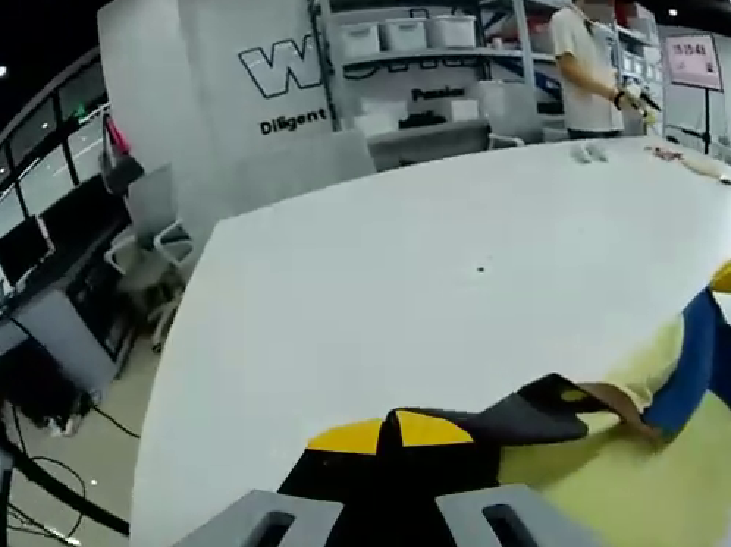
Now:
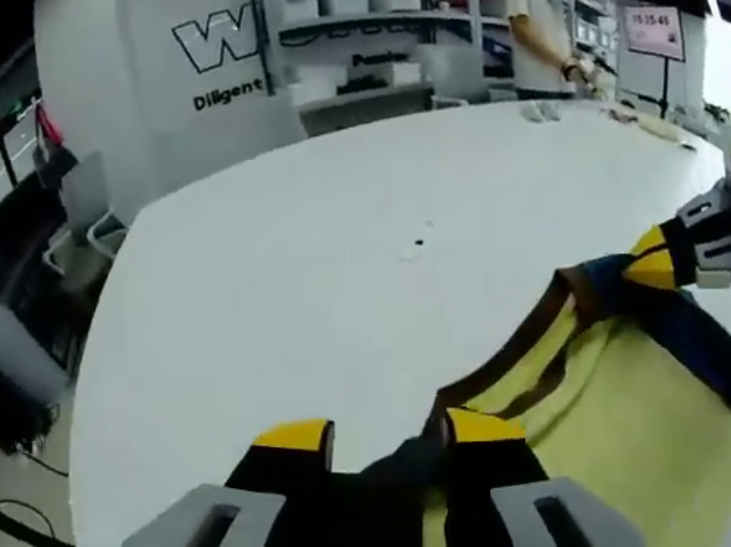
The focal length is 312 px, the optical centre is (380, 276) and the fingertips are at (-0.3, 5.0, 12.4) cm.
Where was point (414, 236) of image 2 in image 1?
[475, 264]
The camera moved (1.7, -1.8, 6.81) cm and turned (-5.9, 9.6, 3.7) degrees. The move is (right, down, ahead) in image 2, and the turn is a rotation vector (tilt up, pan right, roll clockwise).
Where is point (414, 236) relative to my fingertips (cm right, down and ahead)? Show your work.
In image 1: (475, 264)
Lens distortion: small
With the camera's turn undone = (475, 264) rotated by (5.9, -9.6, -3.7) degrees = (419, 228)
Parallax in y = 228 - 236 = -8 px, too small to triangulate
Estimated depth ≈ 36.6 cm
Right of the camera = (x - centre x) * depth / focal length = (414 - 380) * 36.6 / 312 = 4.0 cm
Down from the camera = (y - centre y) * depth / focal length = (236 - 276) * 36.6 / 312 = -4.7 cm
Offset = (right, down, depth) - fingertips = (4.0, -4.7, 36.6) - (-0.3, 5.0, 12.4) = (4.3, -9.7, 24.2) cm
Between the fingers? no
